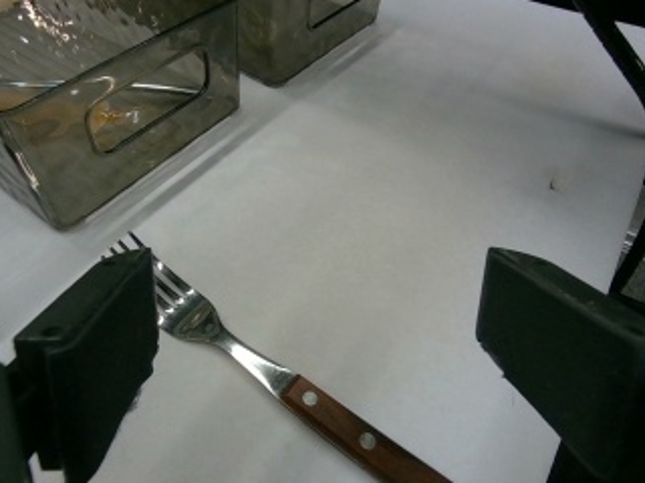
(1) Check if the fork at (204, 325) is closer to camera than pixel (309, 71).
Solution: Yes.
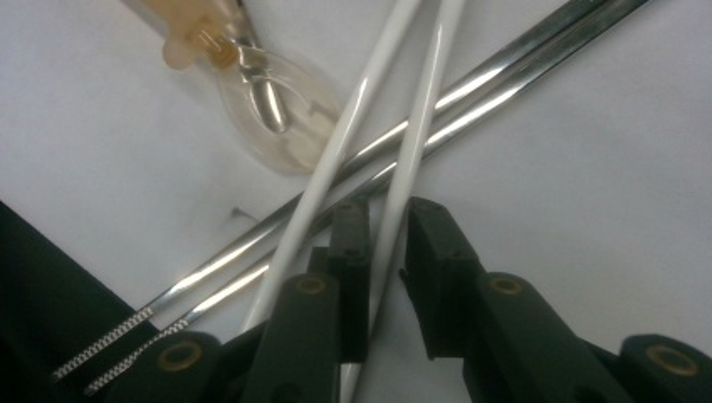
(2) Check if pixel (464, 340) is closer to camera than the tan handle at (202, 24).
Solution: Yes.
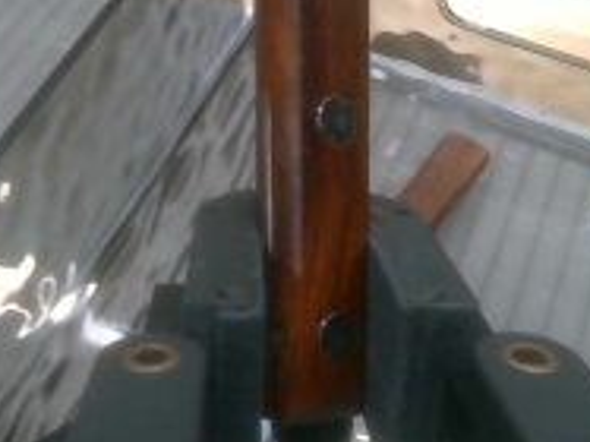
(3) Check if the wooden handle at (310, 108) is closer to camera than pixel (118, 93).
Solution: Yes.
